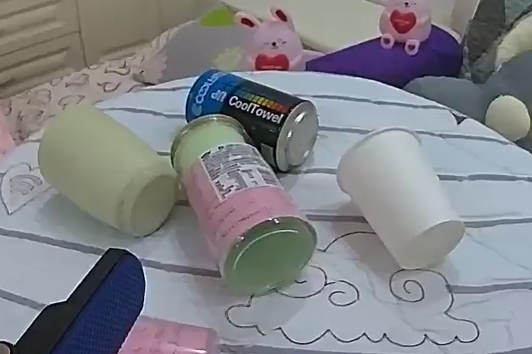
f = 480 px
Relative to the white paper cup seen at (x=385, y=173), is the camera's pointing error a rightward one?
No
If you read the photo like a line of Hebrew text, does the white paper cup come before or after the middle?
Before
